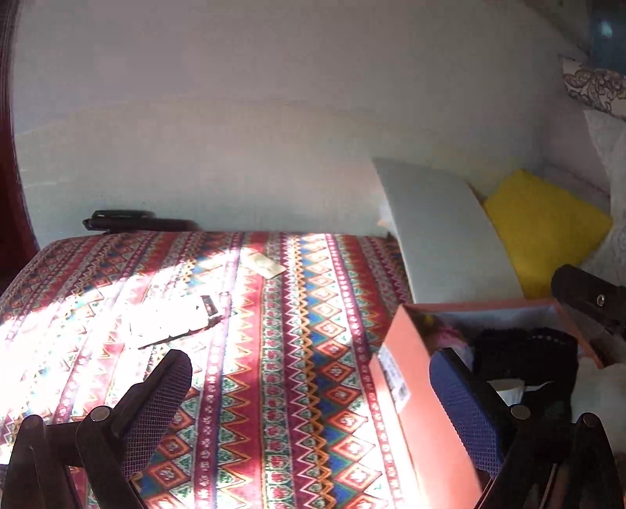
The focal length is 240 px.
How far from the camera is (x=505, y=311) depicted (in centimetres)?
24.6

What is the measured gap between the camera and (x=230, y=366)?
1.066 ft

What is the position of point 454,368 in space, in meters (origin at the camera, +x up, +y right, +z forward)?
(-0.039, 0.053, 0.074)

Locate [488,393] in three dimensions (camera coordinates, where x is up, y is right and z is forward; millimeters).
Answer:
(-42, 58, 57)

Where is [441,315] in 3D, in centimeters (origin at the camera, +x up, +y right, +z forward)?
(-6.0, 15.1, 25.0)

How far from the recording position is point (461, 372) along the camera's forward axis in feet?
0.23

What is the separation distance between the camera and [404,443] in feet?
0.65

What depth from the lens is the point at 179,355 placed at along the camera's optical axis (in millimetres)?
86

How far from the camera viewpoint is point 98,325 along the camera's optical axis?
12.89 inches

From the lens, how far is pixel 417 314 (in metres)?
0.25

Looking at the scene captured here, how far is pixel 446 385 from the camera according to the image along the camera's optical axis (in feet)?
0.25

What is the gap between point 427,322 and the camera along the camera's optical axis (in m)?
0.24
